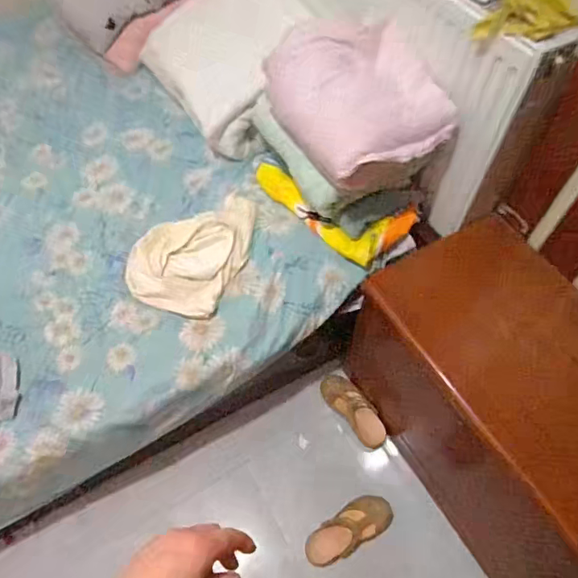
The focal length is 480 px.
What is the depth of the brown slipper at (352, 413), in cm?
142.1
